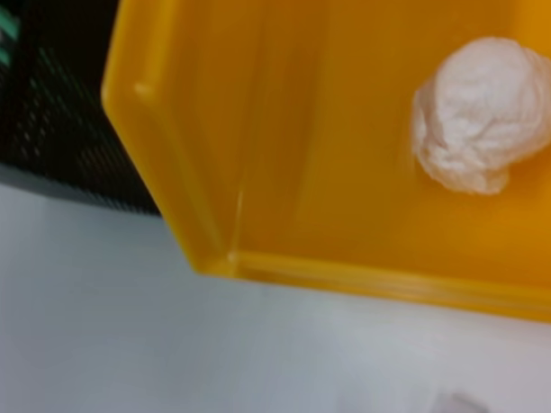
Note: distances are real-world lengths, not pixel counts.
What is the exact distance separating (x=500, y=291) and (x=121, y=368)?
0.534ft

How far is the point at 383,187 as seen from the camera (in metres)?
0.215

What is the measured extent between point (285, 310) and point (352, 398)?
0.042 metres

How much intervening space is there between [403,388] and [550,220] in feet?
0.265

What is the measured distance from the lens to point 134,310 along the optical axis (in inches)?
9.48

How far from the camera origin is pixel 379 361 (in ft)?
0.682

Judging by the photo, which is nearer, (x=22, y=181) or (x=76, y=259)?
(x=22, y=181)

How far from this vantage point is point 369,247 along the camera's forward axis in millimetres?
212

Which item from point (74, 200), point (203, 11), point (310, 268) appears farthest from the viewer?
point (74, 200)

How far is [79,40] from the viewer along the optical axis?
170mm

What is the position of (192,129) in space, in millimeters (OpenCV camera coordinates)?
(-21, -19, 137)

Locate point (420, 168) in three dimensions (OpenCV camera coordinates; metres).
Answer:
(0.057, -0.015, 0.213)

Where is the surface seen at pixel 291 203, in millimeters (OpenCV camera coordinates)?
(6, -1, 218)

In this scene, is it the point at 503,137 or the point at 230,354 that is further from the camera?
the point at 230,354

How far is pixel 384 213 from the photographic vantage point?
213 mm

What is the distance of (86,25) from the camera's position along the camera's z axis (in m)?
0.173

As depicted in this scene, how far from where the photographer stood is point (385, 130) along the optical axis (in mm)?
220

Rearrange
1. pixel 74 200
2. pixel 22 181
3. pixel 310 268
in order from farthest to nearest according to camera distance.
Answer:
pixel 74 200 → pixel 22 181 → pixel 310 268

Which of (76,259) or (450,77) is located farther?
(76,259)

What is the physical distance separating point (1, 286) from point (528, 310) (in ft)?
0.750

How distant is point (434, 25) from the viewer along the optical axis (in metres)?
0.222

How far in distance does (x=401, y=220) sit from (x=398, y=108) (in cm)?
4.6

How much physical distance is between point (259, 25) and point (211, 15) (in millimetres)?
35
